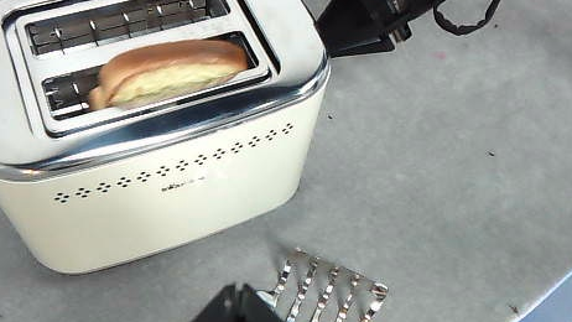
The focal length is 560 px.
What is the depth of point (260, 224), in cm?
51.7
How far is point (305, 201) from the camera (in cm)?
53.0
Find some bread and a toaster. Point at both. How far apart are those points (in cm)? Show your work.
Bread: pixel (160, 71), depth: about 34.5 cm
Toaster: pixel (108, 187), depth: about 36.0 cm
Gap in the image plane: about 8.0 cm
Depth gap = 36.0 - 34.5 = 1.5 cm
Total distance = sqrt(gap in the image plane^2 + depth gap^2) = sqrt(8.0^2 + 1.5^2) = 8.1 cm
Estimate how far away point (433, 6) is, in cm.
50.7
